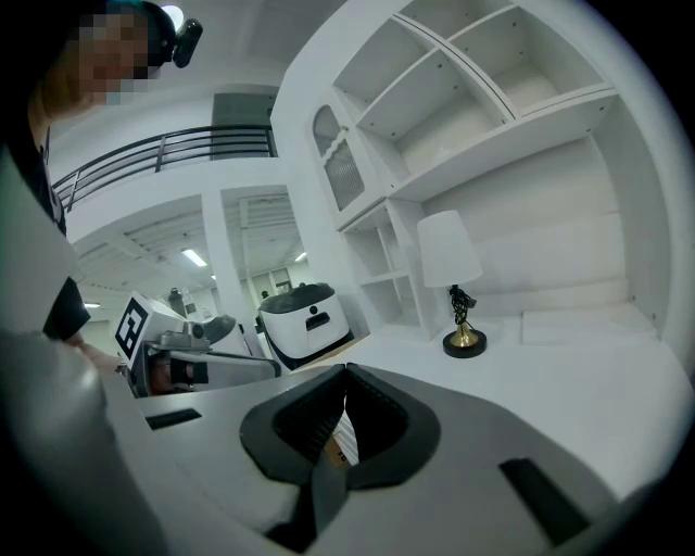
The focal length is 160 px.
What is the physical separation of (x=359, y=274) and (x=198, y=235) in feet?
9.762

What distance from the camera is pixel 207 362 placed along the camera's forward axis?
106mm

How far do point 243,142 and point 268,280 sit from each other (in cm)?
266.4

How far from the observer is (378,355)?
0.539 meters

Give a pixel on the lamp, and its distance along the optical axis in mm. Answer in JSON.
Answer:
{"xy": [456, 280], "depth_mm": 342}

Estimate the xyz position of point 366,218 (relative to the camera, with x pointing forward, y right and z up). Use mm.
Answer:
(604, 70, 225)

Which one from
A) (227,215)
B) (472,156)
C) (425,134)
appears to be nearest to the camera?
(472,156)

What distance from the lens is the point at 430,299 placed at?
1.772 ft

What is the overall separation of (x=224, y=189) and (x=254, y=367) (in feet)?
6.978

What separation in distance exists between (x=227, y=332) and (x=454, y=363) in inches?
37.68

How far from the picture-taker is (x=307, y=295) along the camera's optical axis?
101.3 centimetres

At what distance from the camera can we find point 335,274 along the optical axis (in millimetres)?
1379

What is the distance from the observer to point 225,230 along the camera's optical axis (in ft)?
4.564

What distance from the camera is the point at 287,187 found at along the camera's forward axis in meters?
1.800

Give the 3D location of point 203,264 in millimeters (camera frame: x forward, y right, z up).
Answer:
(2725, -2967, 271)

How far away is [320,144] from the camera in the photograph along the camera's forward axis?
2.126 ft

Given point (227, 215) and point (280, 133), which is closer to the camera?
point (280, 133)

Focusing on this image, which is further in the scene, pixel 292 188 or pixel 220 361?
pixel 292 188
